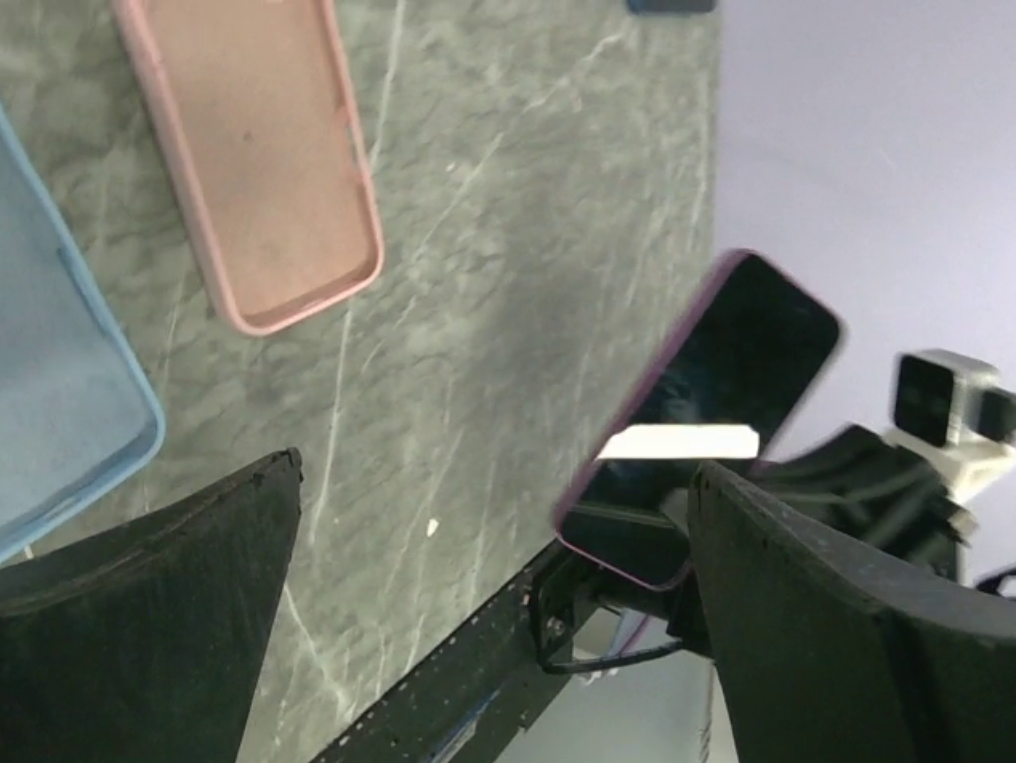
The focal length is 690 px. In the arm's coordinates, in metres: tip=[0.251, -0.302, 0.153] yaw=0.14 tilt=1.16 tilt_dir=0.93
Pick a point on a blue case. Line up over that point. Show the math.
Blue case: at (2, 409)
Where the gripper would land: (141, 400)
Gap right in the picture ≈ -0.038 m
Gap up in the picture ≈ 0.003 m
Picture right, in the arm's axes = (cos(yaw), sin(yaw)) = (cos(0.14), sin(0.14)) = (0.990, 0.140)
Picture up, in the arm's axes = (-sin(yaw), cos(yaw)) = (-0.140, 0.990)
Move = gap right × picture right + gap up × picture up = -0.038 × (0.990, 0.140) + 0.003 × (-0.140, 0.990) = (-0.038, -0.002) m
Target = tip + move = (0.251, -0.302) + (-0.038, -0.002) = (0.213, -0.304) m
Distance to move = √((-0.038)² + (-0.002)²) = 0.038 m
Already lined up (within 0.02 m)? 0.038 ≥ 0.02, so no
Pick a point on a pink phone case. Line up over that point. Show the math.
Pink phone case: at (242, 72)
Where the gripper would land: (141, 400)
Gap right in the picture ≈ 0.040 m
Gap up in the picture ≈ 0.107 m
Picture right, in the arm's axes = (cos(yaw), sin(yaw)) = (cos(0.14), sin(0.14)) = (0.990, 0.140)
Picture up, in the arm's axes = (-sin(yaw), cos(yaw)) = (-0.140, 0.990)
Move = gap right × picture right + gap up × picture up = 0.040 × (0.990, 0.140) + 0.107 × (-0.140, 0.990) = (0.025, 0.112) m
Target = tip + move = (0.251, -0.302) + (0.025, 0.112) = (0.276, -0.190) m
Distance to move = √(0.025² + 0.112²) = 0.115 m
Already lined up (within 0.02 m)? 0.115 ≥ 0.02, so no
